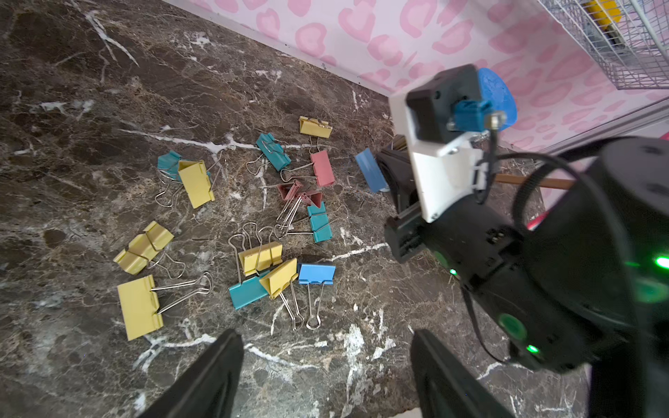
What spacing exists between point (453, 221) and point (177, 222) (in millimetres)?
290

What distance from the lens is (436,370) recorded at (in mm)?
80

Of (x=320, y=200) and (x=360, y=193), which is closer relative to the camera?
(x=320, y=200)

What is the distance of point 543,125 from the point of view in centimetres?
62.9

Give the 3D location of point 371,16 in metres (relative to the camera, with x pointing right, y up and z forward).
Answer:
(0.075, 0.302, 0.392)

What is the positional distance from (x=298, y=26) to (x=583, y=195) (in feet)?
1.50

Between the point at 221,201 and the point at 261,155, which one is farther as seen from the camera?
the point at 261,155

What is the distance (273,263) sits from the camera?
302 millimetres

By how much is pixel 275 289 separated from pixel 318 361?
112 mm

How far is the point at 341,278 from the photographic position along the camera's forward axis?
346 millimetres

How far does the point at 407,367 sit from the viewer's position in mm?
356

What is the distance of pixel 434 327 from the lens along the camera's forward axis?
39.5 centimetres

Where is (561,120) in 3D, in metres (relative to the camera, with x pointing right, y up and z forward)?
(0.609, 0.215, 0.606)

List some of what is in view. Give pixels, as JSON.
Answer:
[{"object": "blue binder clip", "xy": [369, 169]}]

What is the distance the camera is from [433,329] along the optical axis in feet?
1.29

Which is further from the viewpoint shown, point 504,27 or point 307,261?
point 504,27

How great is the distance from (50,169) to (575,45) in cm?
80.5

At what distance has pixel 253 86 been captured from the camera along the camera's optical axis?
365 mm
